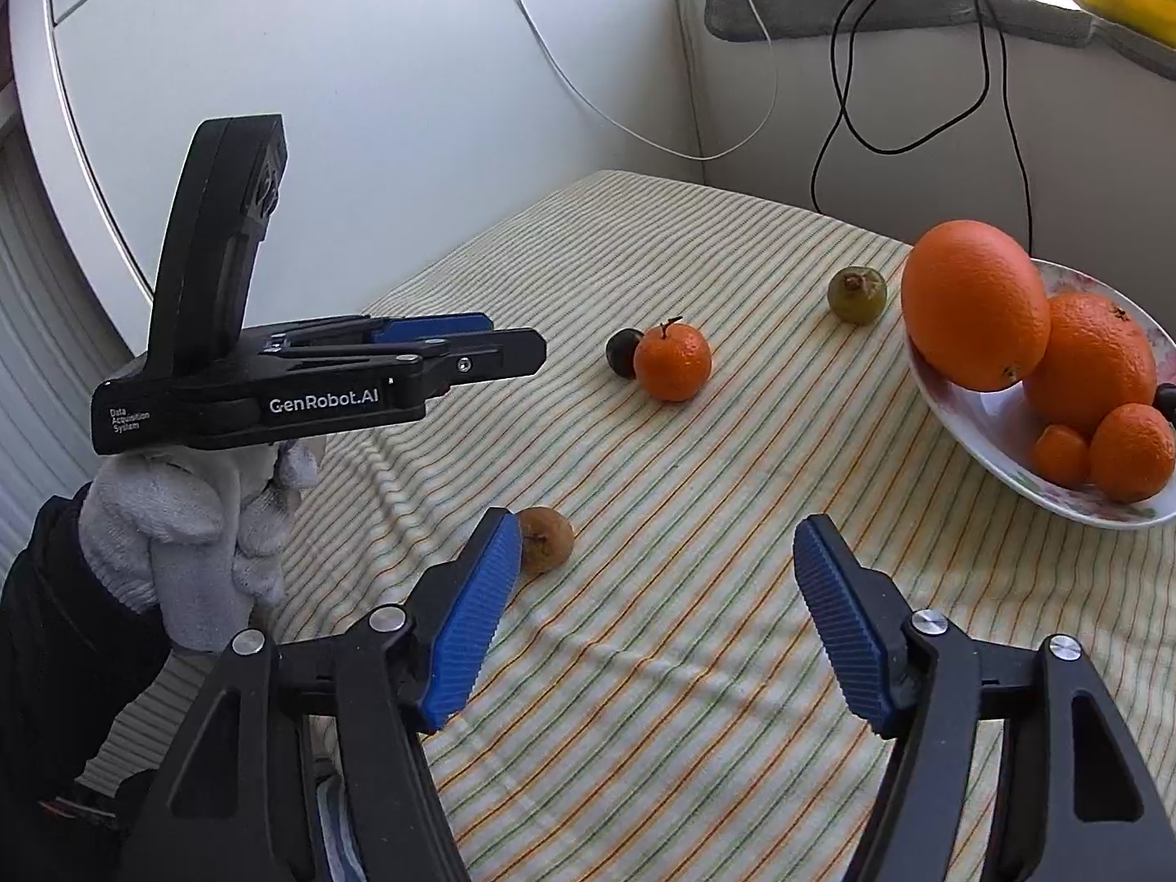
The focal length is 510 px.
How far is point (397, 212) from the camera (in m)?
0.38
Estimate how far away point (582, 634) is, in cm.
16.5
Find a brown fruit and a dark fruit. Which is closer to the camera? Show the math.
Brown fruit: pixel (546, 533), depth ~ 17.6 cm
Dark fruit: pixel (619, 351), depth ~ 25.8 cm
Compare the depths: 17.6 < 25.8
Closer to the camera: brown fruit
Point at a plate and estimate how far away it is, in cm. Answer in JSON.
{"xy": [998, 429], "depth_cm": 18.6}
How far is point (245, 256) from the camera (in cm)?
12.3
